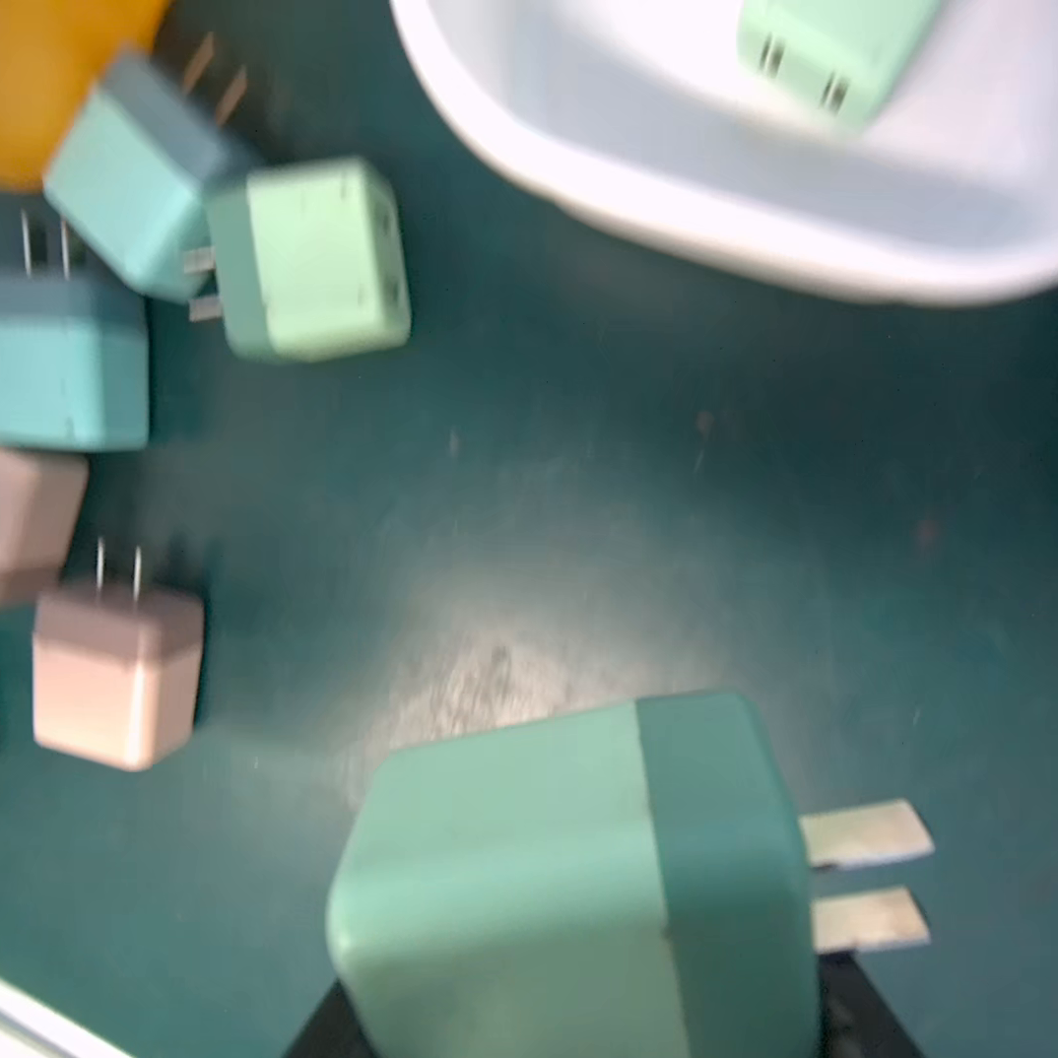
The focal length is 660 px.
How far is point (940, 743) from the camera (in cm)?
19.9
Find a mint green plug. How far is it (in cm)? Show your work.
Pixel: (830, 51)
Edge pixels: (745, 64), (907, 64)
Size in the image = 907 - 745 = 162 px
True size ~ 3.9 cm
Distance from the camera = focal length * true size / size in the image = 660 * 3.9 / 162 = 15.9 cm
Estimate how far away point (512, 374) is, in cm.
20.1
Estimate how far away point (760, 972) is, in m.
0.068
